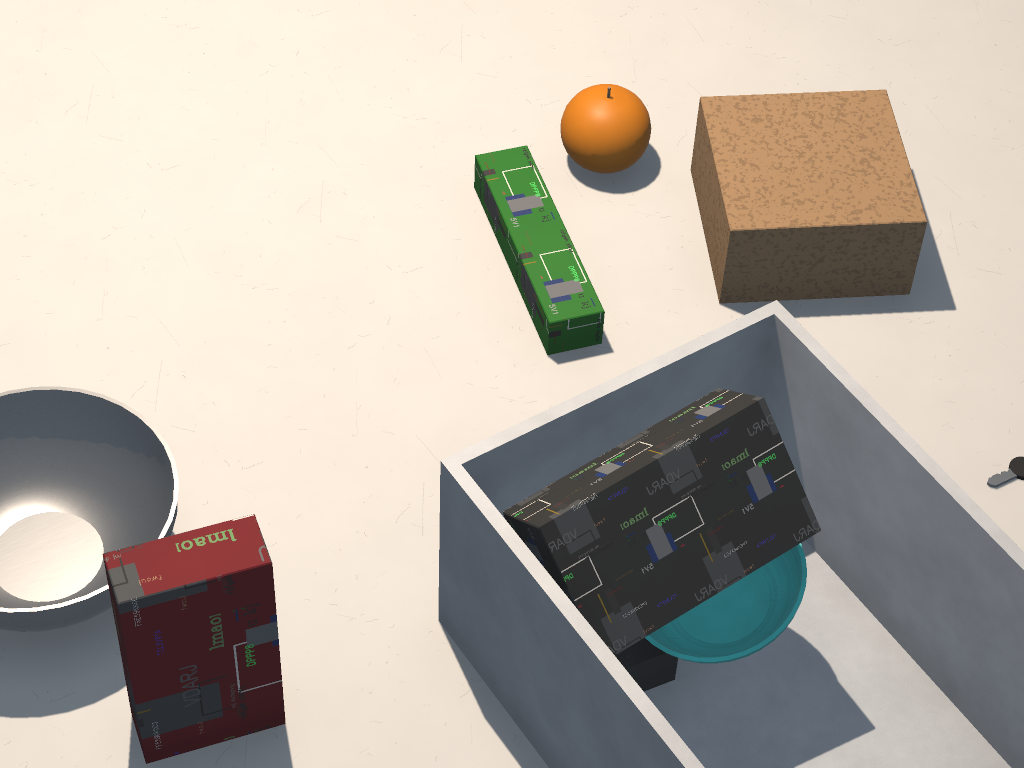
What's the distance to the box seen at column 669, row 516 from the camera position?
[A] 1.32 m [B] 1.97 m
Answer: A
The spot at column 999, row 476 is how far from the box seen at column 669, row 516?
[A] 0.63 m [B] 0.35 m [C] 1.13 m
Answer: B
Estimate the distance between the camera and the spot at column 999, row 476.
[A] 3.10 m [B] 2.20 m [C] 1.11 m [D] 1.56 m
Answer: D
